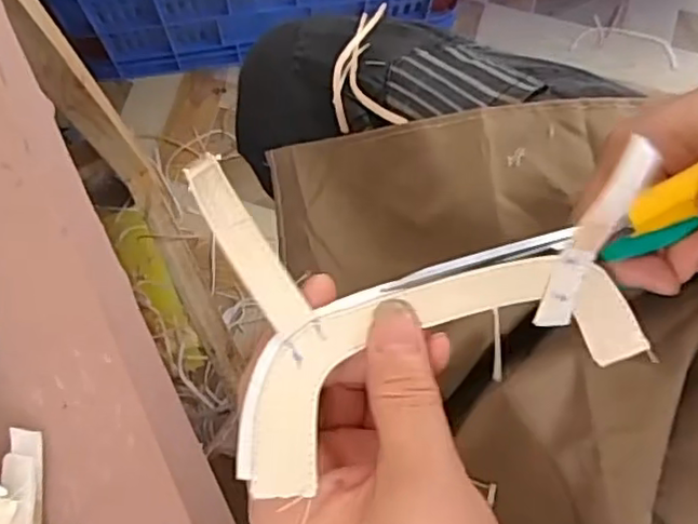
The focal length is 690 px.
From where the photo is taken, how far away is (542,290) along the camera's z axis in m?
0.254

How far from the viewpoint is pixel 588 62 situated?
1118mm

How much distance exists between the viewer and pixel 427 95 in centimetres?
45.9

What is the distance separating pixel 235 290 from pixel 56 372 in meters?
0.715

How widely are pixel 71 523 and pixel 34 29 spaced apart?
17.20 inches

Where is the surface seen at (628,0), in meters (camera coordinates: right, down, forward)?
(0.427, -0.410, 1.129)

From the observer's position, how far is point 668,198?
9.89 inches

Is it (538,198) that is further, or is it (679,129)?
(538,198)

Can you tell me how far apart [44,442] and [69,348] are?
0.041 metres

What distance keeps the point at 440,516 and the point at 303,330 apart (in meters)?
0.068

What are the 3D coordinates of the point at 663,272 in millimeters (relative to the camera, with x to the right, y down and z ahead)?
(125, 4, 296)

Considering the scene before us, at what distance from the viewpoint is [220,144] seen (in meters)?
1.052

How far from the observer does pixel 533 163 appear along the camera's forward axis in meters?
0.440

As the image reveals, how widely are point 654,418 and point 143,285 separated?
794 mm

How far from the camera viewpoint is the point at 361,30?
48.3cm

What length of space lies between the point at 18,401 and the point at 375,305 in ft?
0.553

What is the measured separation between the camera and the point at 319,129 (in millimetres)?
478

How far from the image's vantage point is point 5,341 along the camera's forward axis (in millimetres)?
289

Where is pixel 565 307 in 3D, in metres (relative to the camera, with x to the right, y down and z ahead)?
(0.076, 0.016, 0.258)
